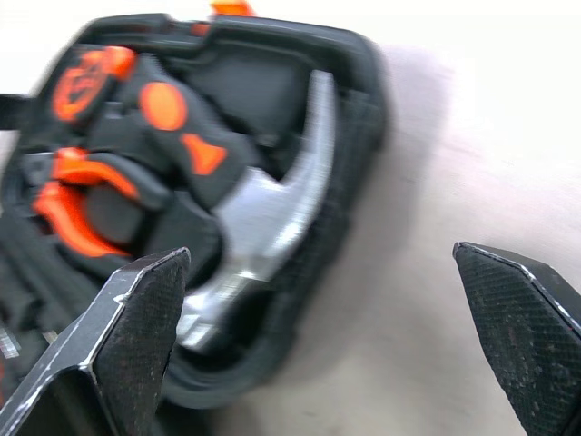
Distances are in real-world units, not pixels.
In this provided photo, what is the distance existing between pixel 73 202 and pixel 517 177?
0.187m

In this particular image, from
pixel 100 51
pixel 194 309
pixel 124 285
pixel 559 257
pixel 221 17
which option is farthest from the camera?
pixel 100 51

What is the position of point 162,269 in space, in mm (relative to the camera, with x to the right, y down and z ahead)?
(-28, 12, 81)

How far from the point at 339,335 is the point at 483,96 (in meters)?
0.086

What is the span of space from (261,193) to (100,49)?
0.465 feet

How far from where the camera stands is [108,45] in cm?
18.5

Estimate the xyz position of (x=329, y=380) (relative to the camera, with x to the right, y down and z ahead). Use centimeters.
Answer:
(1.3, 4.9, 10.9)

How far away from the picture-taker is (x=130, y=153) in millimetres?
154

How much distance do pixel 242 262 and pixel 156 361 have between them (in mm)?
43

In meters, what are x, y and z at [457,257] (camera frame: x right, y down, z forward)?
(0.048, 0.011, 0.100)

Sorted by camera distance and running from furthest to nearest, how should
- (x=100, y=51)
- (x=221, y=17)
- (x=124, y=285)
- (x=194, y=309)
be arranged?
(x=100, y=51)
(x=221, y=17)
(x=194, y=309)
(x=124, y=285)

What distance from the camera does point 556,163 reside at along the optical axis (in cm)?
9.8

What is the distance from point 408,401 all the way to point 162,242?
0.325 ft

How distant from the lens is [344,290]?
0.370ft

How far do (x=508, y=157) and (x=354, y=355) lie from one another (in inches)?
2.91

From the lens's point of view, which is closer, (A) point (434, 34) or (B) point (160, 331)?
(B) point (160, 331)

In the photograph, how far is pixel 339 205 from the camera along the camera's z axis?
11.1cm

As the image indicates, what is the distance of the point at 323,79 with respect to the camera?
4.46 inches

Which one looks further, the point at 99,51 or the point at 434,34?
the point at 99,51

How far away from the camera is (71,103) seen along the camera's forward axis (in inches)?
7.41

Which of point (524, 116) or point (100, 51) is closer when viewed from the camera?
point (524, 116)

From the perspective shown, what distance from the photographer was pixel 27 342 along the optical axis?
158mm

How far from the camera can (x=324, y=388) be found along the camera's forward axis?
0.109 meters
